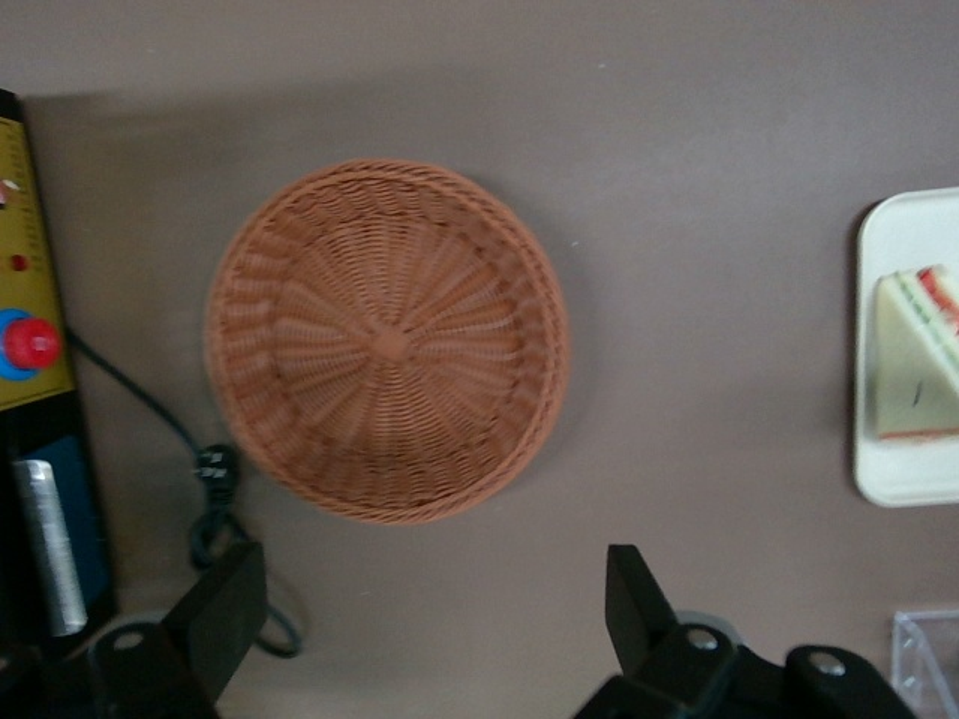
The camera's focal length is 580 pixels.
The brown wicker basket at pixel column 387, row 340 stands 5.9 centimeters high.
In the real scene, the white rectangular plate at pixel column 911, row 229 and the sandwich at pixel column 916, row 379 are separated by 12.3 centimeters, point to point.
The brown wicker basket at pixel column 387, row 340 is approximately 28.9 centimeters in width.
